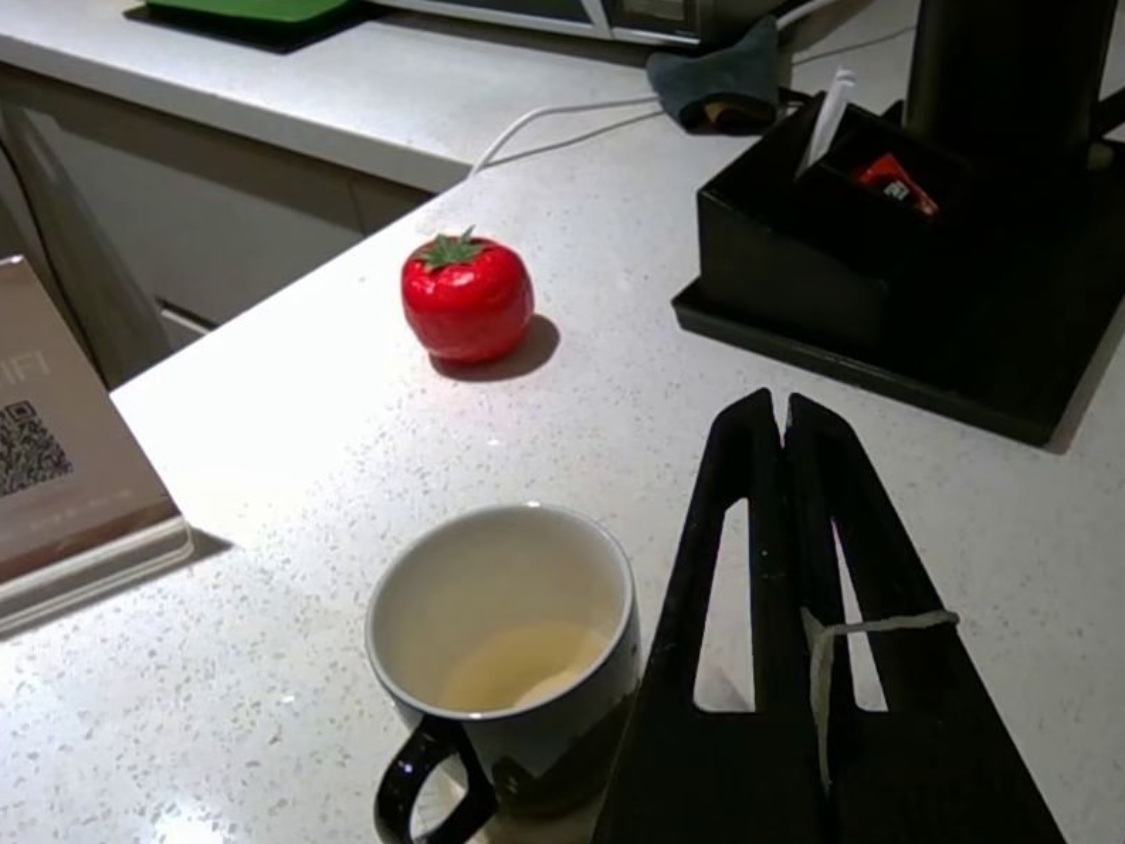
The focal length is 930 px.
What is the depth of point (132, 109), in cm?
103.5
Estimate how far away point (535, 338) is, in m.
0.59
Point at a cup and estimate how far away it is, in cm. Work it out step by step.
Location: (501, 620)
Opposite edges: (496, 507), (511, 818)
Span in the image = √((511 - 496)² + (818 - 507)²) = 311 px
Actual span ≈ 11.7 cm
Distance = focal length · actual span / span in the image = 930 · 11.7 / 311 = 35.0 cm
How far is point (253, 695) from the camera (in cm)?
40.7
